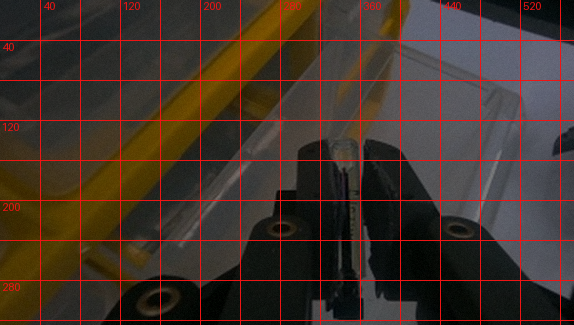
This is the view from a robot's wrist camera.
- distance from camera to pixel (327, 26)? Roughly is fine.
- The camera is 16 centimeters from pixel (327, 26).
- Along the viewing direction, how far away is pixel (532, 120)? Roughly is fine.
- Roughly 36 centimeters from the viewpoint.
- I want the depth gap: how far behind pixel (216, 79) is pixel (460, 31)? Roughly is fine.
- 32 centimeters more distance.
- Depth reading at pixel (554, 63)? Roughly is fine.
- Pixel (554, 63) sits about 40 centimeters away.
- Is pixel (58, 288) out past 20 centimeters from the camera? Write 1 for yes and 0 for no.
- 0
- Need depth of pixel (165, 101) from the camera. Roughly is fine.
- It's 10 centimeters away.
